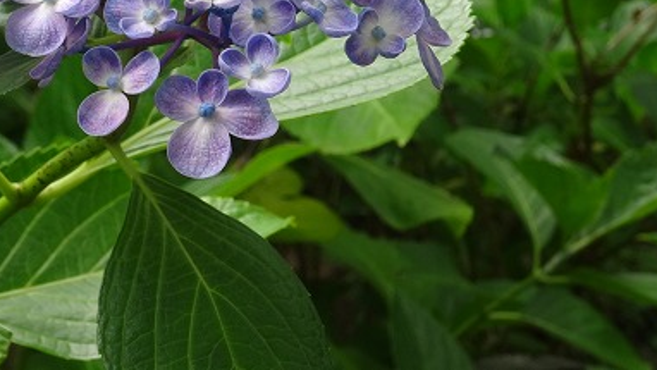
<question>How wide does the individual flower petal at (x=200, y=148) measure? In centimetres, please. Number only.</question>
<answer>1.5</answer>
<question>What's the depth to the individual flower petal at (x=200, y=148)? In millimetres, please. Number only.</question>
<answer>408</answer>
